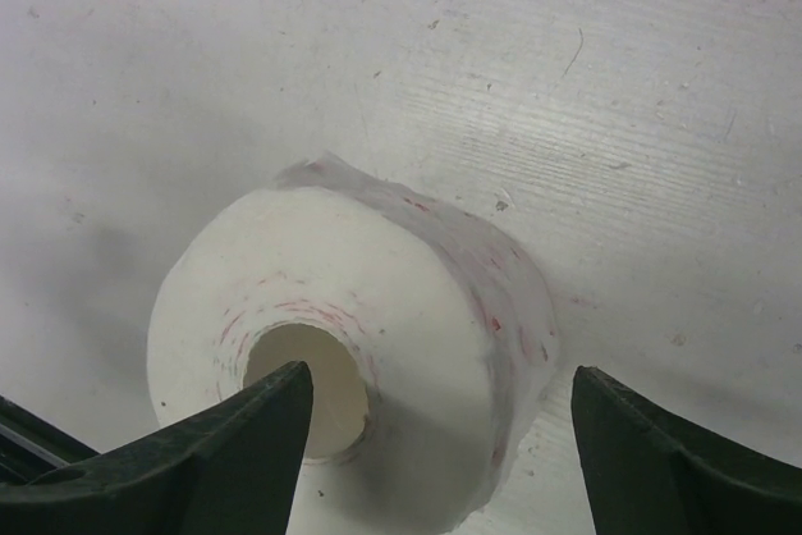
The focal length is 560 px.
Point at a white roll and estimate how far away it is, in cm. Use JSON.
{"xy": [344, 275], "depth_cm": 14.6}
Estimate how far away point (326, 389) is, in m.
0.15
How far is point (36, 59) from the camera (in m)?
0.33
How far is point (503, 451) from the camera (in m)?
0.15
